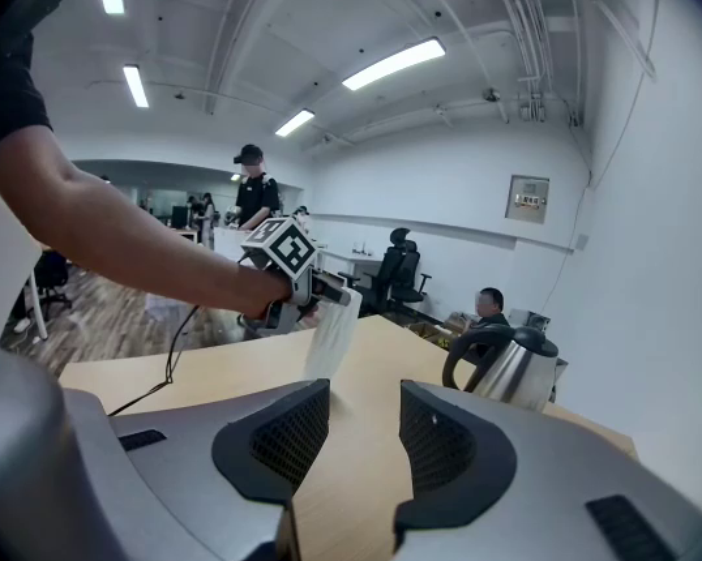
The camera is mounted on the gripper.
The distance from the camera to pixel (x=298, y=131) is 387.8cm.
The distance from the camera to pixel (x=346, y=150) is 402.4cm.
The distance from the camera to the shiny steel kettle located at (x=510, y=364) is 25.6cm.
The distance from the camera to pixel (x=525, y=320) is 178.2cm.
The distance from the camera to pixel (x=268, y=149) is 412.9cm.
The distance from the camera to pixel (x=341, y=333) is 36.9cm.
